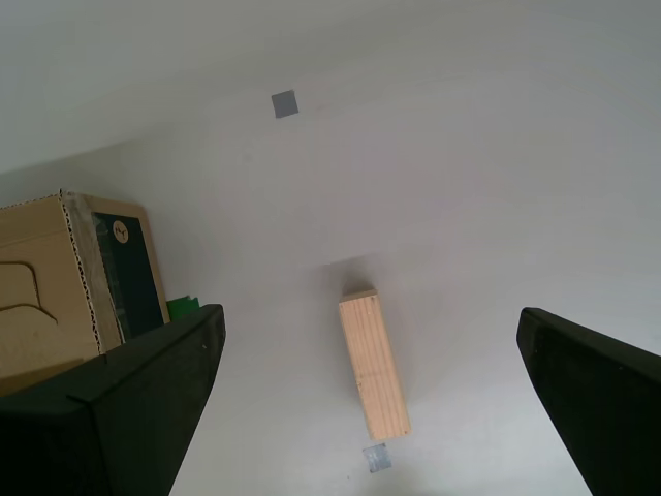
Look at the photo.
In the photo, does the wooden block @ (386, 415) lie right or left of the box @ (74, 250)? right
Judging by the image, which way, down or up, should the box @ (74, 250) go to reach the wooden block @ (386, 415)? down
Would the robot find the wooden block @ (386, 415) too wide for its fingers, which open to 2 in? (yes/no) no
